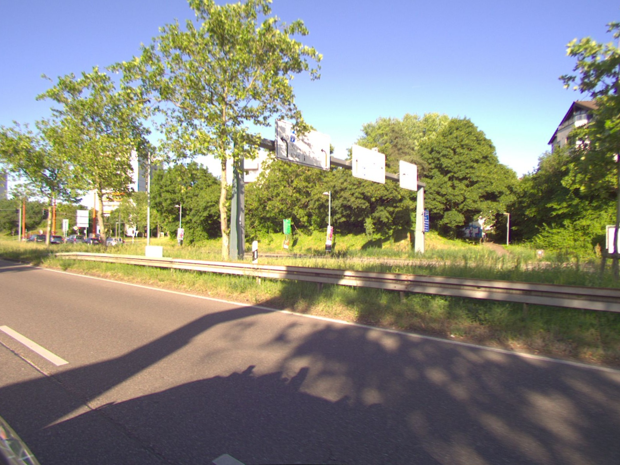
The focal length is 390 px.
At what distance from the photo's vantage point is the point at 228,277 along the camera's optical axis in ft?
35.5

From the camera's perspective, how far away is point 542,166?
36.9 meters

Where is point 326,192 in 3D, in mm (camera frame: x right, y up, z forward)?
(1766, 4035, 40493)

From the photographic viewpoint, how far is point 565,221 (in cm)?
3148

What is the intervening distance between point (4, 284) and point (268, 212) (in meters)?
41.2

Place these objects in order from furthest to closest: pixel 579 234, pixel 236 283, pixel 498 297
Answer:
1. pixel 579 234
2. pixel 236 283
3. pixel 498 297

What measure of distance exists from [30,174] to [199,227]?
25.0 metres

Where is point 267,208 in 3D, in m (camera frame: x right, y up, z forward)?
(-4.71, 2.63, 43.16)

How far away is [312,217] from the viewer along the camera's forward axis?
4637 cm

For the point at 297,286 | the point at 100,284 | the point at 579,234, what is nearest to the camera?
the point at 297,286

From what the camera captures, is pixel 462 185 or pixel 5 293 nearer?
pixel 5 293

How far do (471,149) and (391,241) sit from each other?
11980mm

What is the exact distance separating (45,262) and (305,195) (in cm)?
2950

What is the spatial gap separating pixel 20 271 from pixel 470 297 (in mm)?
17132

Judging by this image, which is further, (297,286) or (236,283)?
(236,283)

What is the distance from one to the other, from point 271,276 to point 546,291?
217 inches

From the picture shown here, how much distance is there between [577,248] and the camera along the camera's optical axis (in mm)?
29141

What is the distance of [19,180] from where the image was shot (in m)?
32.5

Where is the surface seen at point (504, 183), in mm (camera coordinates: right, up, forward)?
(19629, 4848, 39475)

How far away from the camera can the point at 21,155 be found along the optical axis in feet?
89.3

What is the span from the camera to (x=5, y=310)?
305 inches

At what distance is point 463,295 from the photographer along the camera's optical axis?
6407 mm
